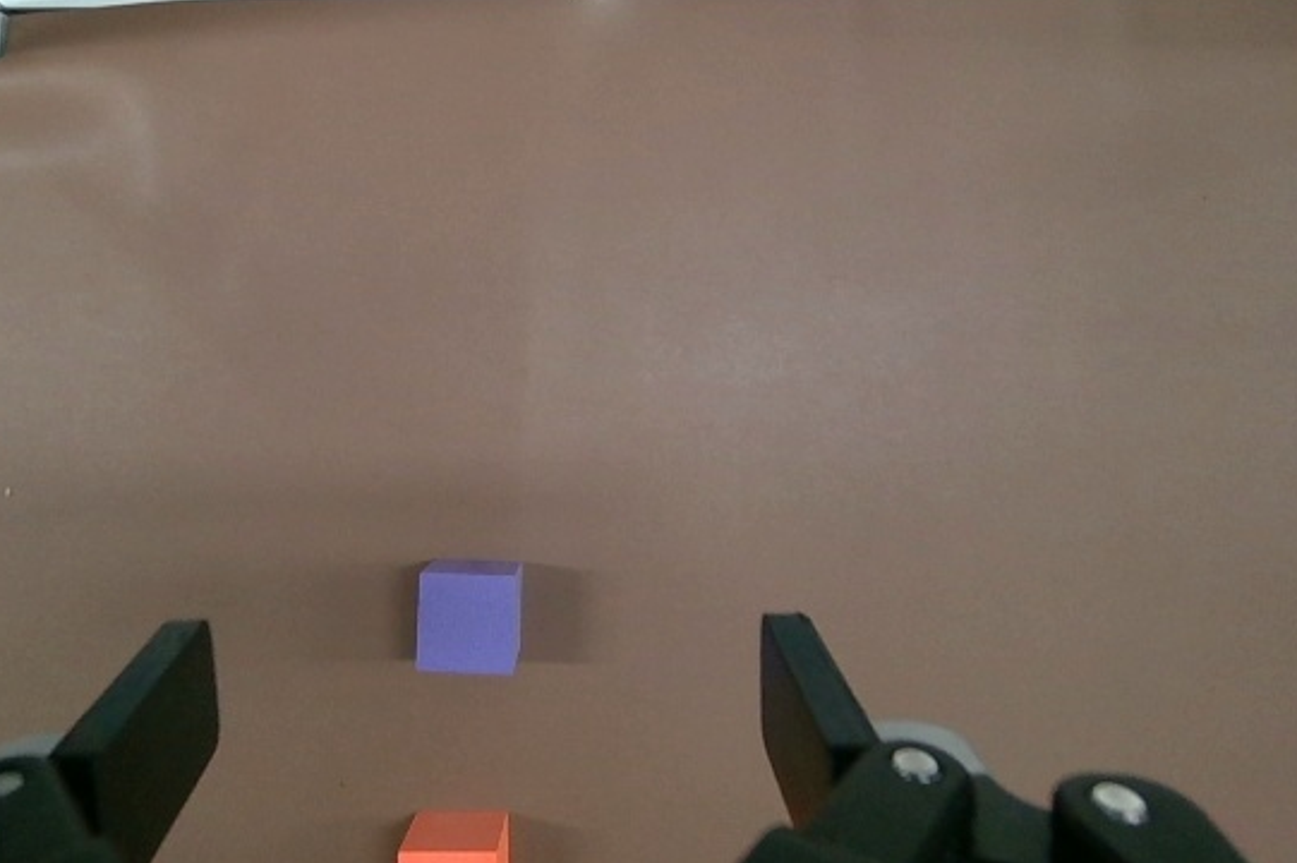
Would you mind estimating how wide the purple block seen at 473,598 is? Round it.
6 centimeters.
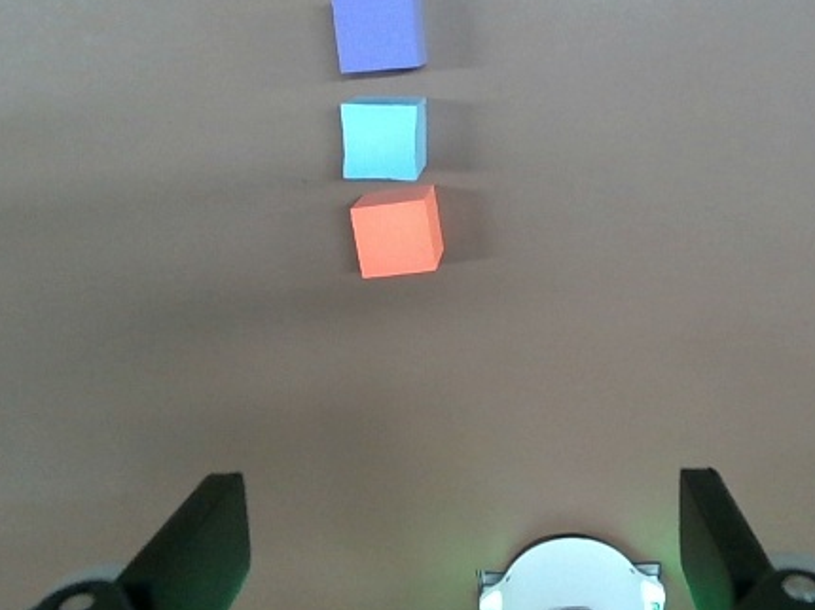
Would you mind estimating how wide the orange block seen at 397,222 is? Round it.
7 centimeters.
